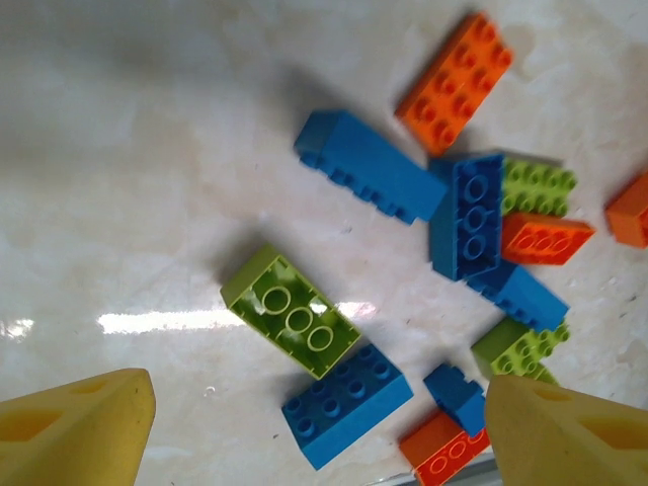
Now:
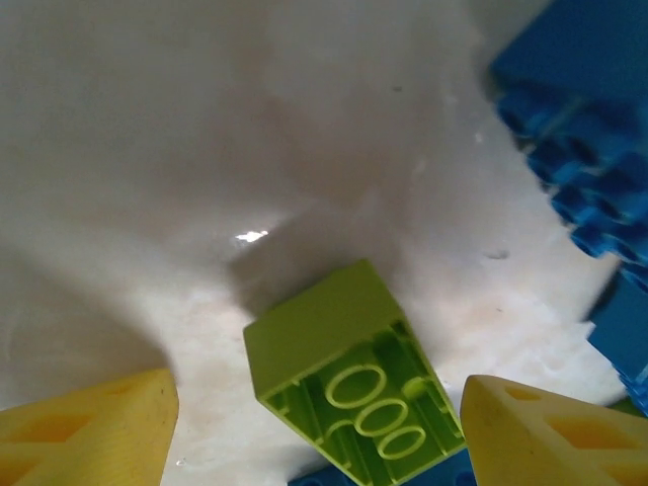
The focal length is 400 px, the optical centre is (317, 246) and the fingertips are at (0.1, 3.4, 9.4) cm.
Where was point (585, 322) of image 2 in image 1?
[431, 261]
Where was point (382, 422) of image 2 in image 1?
[302, 325]
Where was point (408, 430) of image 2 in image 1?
[319, 328]
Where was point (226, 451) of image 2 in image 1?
[234, 382]
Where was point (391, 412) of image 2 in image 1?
[304, 317]
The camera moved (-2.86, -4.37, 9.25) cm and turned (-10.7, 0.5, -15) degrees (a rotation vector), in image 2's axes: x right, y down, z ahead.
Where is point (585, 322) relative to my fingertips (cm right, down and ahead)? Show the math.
Same point in image 1: (431, 261)
Lens distortion: small
With the camera's turn undone = (431, 261) rotated by (10.7, -0.5, 15) degrees = (430, 216)
Parallax in x = 430 − 585 = -155 px
Pixels from centre = 430 − 317 = 113 px
Depth = (focal length × move right − pixels from centre × move ahead) / parallax = (400 × (-2.86) − 113 × 9.25) / (-155) = (-1144 − 1045.25) / (-155) = -2189.25 / (-155) = 14.1 cm
Right of the camera ≈ 9.6 cm
Down from the camera ≈ 2.7 cm
Offset = (right, down, depth) − fingertips = (9.6, 2.7, 14.1) − (0.1, 3.4, 9.4) = (9.5, -0.7, 4.7) cm
Between the fingers? no
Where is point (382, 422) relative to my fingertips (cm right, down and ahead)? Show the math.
Same point in image 1: (302, 325)
Lens distortion: small
With the camera's turn undone = (302, 325) rotated by (10.7, -0.5, 15) degrees = (289, 243)
Parallax in y = 243 − 422 = -179 px
Pixels from centre = 243 − 246 = -3 px
Depth = (focal length × move down − pixels from centre × move ahead) / parallax = (400 × (-4.37) − (-3) × 9.25) / (-179) = (-1748 − (-27.75)) / (-179) = -1720.25 / (-179) = 9.6 cm
Right of the camera = (x − centre x) × depth / focal length = (382 − 317) × 9.6 / 400 = 1.6 cm
Down from the camera = (y − centre y) × depth / focal length = (422 − 246) × 9.6 / 400 = 4.2 cm
Offset = (right, down, depth) − fingertips = (1.6, 4.2, 9.6) − (0.1, 3.4, 9.4) = (1.5, 0.8, 0.2) cm
Between the fingers? yes
